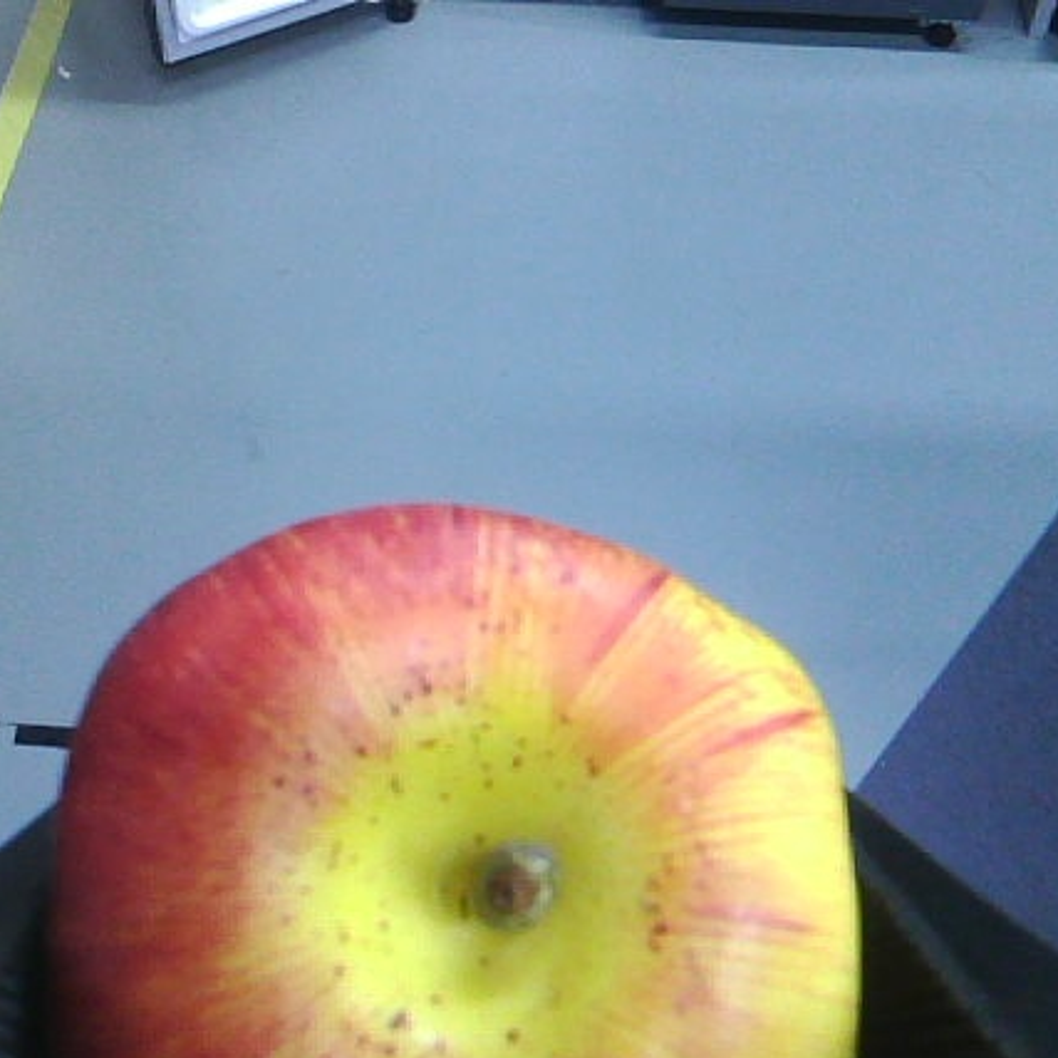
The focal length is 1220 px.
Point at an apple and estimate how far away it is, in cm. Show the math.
Location: (454, 861)
Edge pixels: (58, 847), (848, 847)
Size in the image = 848 - 58 = 790 px
Physical size ≈ 6.2 cm
Distance from the camera = focal length * physical size / size in the image = 1220 * 6.2 / 790 = 9.6 cm
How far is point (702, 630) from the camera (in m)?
0.102
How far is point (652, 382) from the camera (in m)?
1.463
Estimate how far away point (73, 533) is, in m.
1.315
